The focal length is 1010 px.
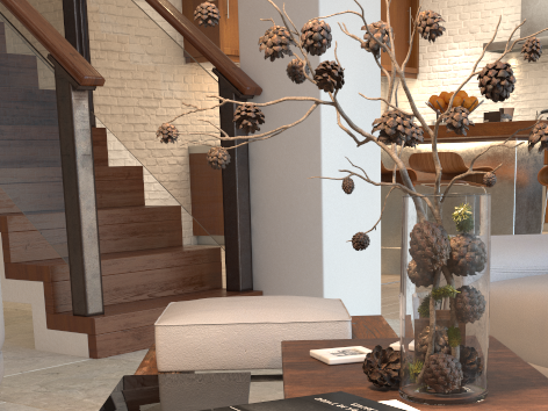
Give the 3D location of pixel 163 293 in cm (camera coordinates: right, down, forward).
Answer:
(-49, 39, 452)

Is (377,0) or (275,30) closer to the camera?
(275,30)

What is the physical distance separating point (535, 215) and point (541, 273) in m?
3.84

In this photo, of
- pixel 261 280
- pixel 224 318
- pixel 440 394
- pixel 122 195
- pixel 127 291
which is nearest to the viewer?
pixel 440 394

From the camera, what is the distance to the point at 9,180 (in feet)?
13.9

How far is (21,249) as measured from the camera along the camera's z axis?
4.25 metres

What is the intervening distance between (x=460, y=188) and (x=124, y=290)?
273 centimetres

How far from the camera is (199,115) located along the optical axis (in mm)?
4781

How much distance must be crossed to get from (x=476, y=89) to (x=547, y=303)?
9.66 meters

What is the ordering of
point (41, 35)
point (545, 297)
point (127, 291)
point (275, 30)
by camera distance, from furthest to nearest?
point (127, 291)
point (41, 35)
point (545, 297)
point (275, 30)

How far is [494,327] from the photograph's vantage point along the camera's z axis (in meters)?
2.41

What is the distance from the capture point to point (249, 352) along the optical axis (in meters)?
2.05

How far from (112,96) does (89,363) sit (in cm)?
174

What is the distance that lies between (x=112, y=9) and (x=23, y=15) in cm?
110

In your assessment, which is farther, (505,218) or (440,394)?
(505,218)

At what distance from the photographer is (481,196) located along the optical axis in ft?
4.35

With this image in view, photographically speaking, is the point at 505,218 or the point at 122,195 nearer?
the point at 122,195

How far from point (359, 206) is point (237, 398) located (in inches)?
116

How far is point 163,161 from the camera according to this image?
495cm

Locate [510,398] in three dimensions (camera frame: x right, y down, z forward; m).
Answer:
(0.33, 0.26, 1.37)

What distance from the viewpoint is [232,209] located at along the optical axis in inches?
182

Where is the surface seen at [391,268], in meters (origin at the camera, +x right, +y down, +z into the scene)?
(0.77, 0.41, 6.70)

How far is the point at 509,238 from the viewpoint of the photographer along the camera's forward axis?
8.93 feet
